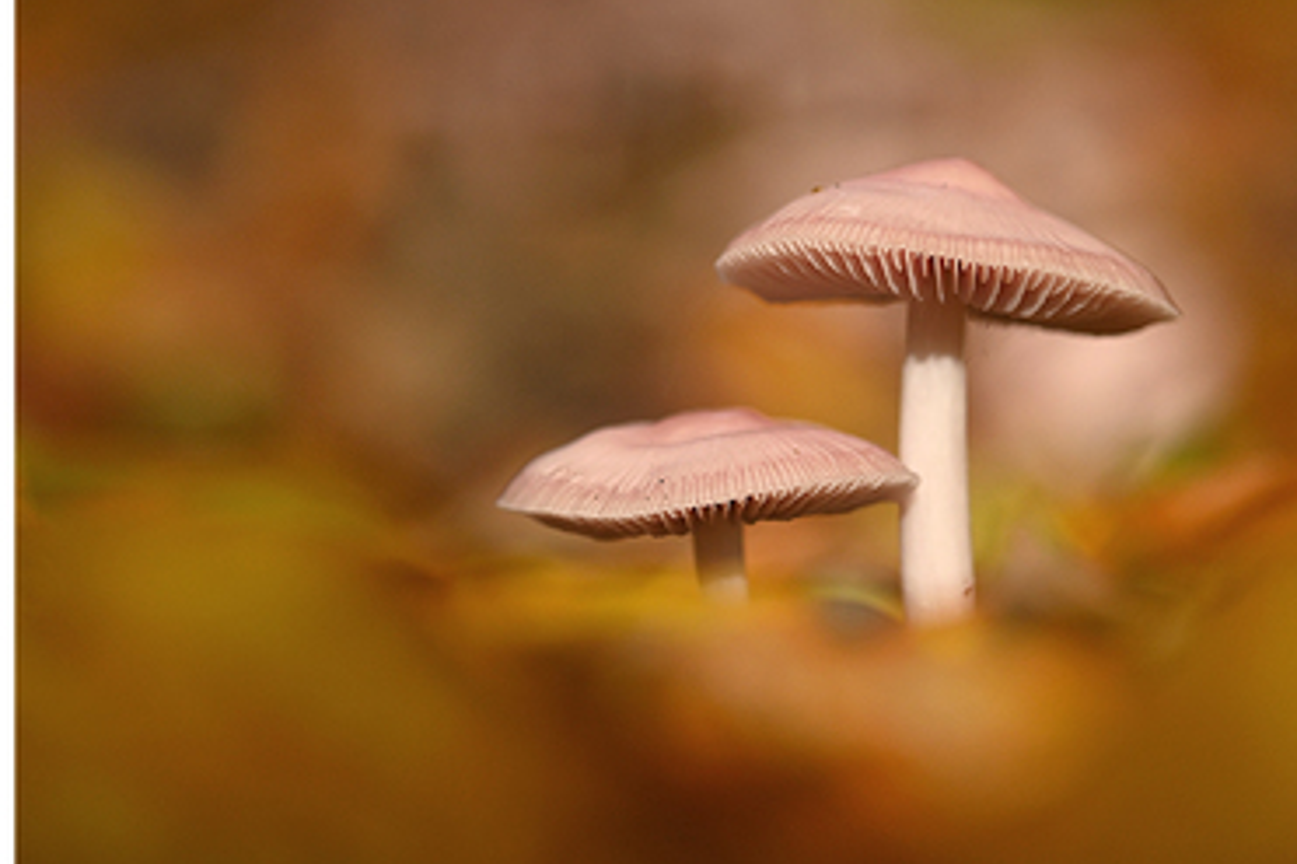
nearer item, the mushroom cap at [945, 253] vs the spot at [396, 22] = mushroom cap at [945, 253]
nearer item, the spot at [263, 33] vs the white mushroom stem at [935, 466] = white mushroom stem at [935, 466]
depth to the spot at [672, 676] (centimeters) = 15.2
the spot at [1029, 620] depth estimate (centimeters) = 16.1
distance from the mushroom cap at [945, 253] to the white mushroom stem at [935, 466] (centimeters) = 2.7
